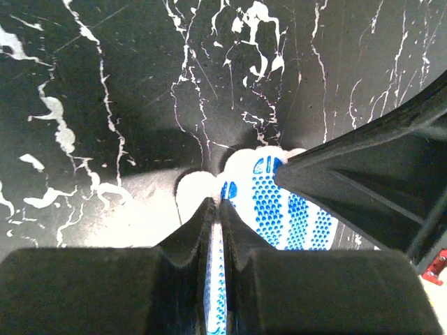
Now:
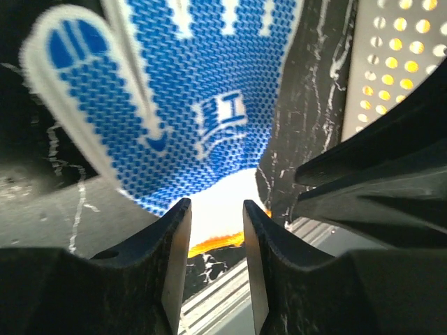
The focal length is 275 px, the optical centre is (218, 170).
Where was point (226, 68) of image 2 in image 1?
hidden
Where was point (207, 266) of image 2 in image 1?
out of view
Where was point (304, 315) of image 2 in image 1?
on the gripper
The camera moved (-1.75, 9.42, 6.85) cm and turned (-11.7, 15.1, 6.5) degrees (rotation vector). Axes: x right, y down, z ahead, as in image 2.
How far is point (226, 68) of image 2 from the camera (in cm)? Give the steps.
In image 1: hidden, so can't triangulate
Depth ~ 15.5 cm
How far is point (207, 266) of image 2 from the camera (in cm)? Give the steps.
In image 1: out of view, so can't triangulate
Depth ~ 25.6 cm
